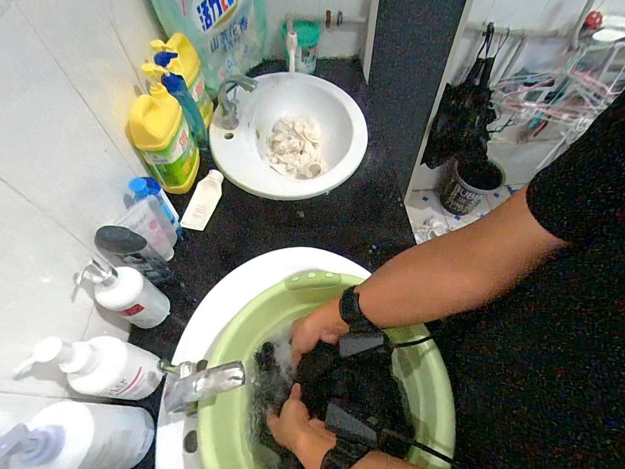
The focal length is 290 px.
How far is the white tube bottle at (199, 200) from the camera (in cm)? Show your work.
Opposite edges: (217, 170), (190, 229)
Physical span ≈ 15.7 cm
Apparent span = √((217 − 190)² + (229 − 170)²) = 65 px
Depth = focal length × physical span ÷ apparent span = 290 × 15.7 ÷ 65 = 70.0 cm
